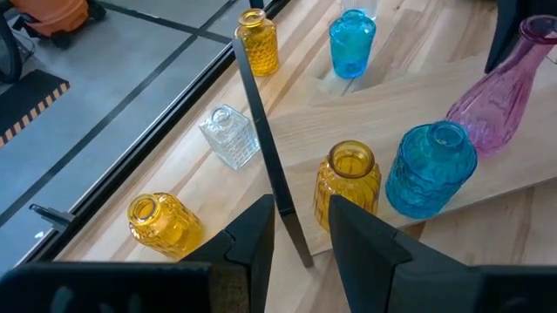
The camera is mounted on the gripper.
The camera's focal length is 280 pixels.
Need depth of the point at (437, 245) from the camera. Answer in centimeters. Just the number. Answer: 32.2
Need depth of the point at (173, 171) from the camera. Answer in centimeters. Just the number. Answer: 43.5
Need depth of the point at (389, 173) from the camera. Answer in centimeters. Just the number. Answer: 30.4
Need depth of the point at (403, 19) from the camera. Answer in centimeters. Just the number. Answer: 54.5
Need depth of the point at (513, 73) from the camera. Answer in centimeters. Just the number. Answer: 27.1
